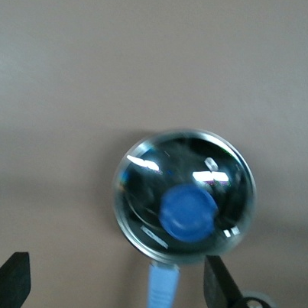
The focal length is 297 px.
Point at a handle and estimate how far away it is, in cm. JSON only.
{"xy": [161, 302], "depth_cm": 38.1}
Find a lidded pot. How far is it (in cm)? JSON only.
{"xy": [141, 202], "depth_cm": 38.0}
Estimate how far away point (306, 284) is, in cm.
46.5
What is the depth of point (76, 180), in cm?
45.2
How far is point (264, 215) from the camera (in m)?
0.452
